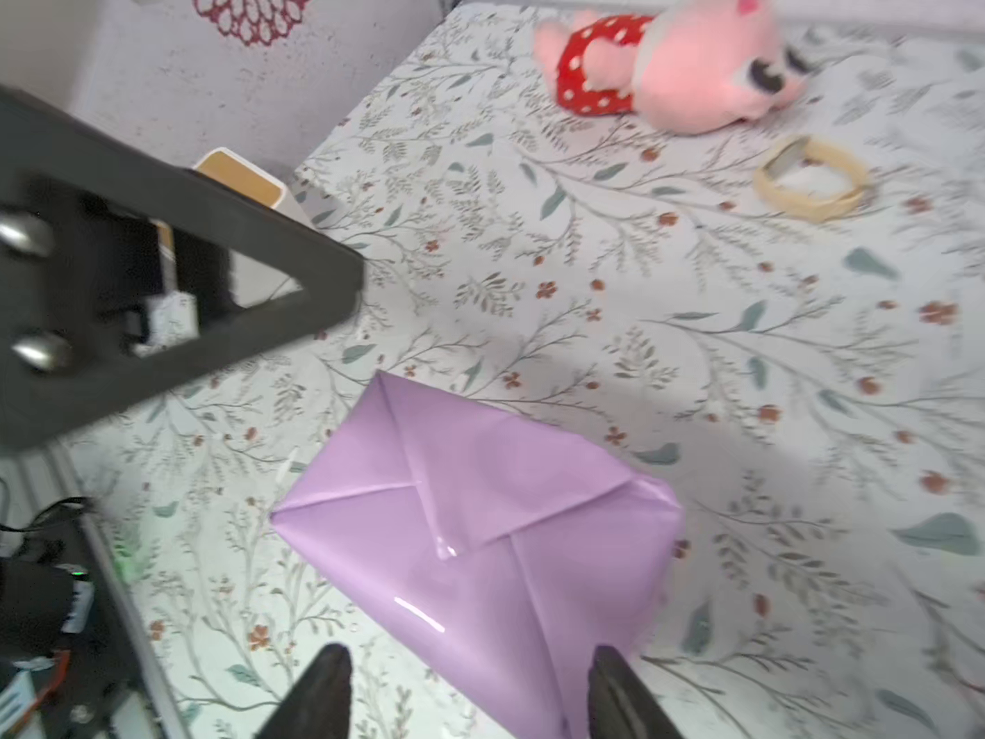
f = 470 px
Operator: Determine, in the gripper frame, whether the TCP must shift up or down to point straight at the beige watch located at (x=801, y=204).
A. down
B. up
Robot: B
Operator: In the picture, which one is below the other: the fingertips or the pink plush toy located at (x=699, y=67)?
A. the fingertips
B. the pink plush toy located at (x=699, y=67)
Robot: A
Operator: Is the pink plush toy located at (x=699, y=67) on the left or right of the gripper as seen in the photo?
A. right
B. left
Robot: A
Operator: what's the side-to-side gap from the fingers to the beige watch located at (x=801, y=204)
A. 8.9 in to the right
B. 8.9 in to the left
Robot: A
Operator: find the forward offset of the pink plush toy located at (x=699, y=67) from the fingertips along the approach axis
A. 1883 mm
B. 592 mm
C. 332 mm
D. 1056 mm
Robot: C
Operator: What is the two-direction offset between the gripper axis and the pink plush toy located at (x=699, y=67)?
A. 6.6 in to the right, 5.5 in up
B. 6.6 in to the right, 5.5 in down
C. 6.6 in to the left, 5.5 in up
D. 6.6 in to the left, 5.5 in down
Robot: A
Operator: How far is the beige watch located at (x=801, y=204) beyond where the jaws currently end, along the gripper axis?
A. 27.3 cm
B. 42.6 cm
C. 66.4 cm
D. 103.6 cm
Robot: A
